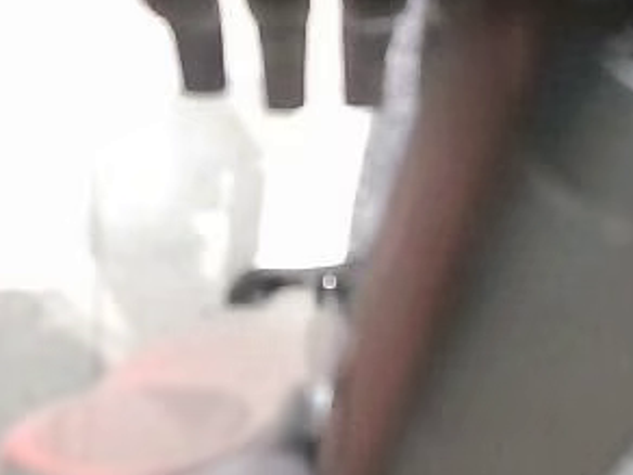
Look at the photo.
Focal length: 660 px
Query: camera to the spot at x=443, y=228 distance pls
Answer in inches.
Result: around 2.5 in
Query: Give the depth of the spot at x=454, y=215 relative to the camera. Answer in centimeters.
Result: around 6.2 cm
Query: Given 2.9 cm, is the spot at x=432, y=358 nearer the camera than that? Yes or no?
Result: no
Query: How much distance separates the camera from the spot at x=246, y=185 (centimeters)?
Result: around 49.7 cm
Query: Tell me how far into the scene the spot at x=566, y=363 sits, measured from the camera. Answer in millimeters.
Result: around 66 mm
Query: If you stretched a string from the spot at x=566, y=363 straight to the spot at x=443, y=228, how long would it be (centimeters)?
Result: around 1.8 cm
